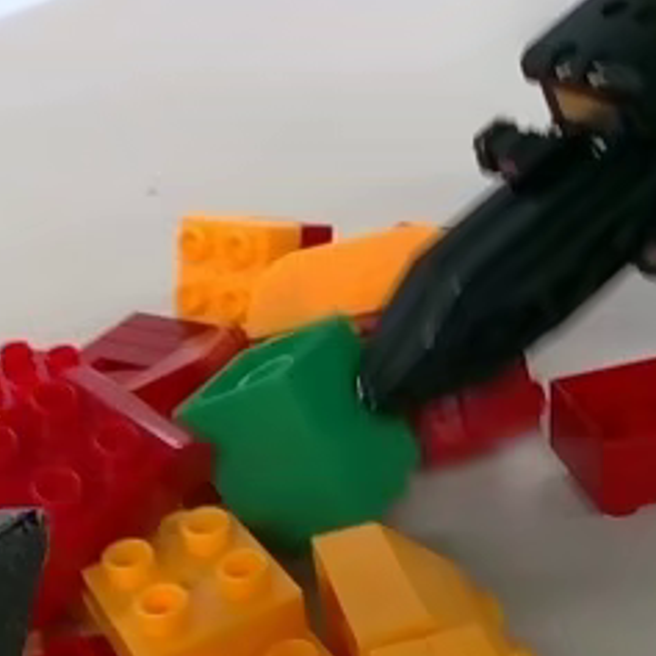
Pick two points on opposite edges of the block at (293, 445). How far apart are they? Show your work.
Real size ≈ 3.5 cm
Endpoints: (218, 489), (365, 404)
Size in the image = sqrt((365 - 218)^2 + (489 - 404)^2) = 170 px
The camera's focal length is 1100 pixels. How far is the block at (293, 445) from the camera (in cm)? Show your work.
Depth = focal length * real size / size in the image = 1100 * 3.5 / 170 = 22.6 cm
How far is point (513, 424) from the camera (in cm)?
26.4
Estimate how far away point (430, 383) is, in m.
0.222
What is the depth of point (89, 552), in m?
0.199
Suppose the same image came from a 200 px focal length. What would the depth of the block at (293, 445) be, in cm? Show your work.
Depth = focal length * real size / size in the image = 200 * 3.5 / 170 = 4.1 cm
